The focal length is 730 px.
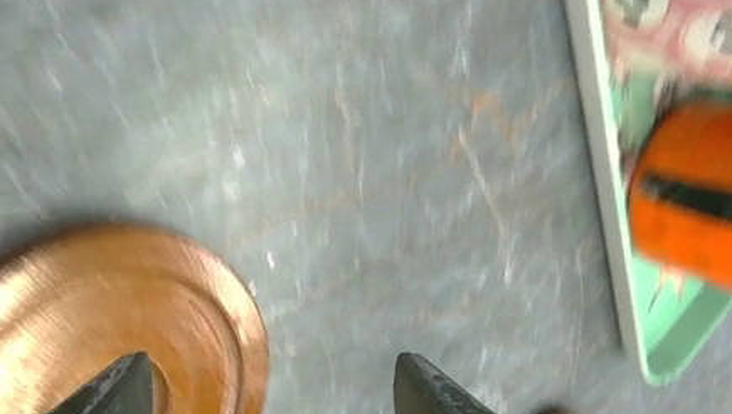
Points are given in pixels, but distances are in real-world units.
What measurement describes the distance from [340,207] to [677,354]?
11.38 inches

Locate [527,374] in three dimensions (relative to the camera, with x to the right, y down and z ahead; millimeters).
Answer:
(78, 83, 363)

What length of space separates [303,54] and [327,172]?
39 millimetres

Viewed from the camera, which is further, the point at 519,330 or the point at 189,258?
the point at 519,330

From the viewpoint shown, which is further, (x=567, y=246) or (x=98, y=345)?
(x=567, y=246)

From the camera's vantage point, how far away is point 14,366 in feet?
0.560

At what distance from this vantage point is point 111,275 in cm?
18.4

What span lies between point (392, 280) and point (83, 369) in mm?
125

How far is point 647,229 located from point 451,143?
135 millimetres

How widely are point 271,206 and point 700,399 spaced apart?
1.439ft

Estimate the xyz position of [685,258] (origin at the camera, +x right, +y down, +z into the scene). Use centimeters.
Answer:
(14.7, 2.5, 35.7)

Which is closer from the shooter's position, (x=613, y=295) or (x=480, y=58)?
(x=480, y=58)

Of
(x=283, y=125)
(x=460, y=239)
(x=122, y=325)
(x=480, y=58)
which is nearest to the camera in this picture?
(x=122, y=325)

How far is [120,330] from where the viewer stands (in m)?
0.190

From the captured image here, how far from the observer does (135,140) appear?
0.622 feet

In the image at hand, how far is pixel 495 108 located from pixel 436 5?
0.176 feet

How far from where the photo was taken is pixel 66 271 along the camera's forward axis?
175 millimetres

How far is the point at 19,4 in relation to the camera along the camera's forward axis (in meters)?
0.162

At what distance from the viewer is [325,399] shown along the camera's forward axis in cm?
26.6

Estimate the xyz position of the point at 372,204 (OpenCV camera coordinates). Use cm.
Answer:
(0.2, 0.0, 25.7)

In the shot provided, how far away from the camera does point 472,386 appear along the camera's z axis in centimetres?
33.2

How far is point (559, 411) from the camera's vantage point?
15.32 inches

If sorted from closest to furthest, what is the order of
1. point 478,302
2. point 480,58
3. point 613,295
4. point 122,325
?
1. point 122,325
2. point 480,58
3. point 478,302
4. point 613,295
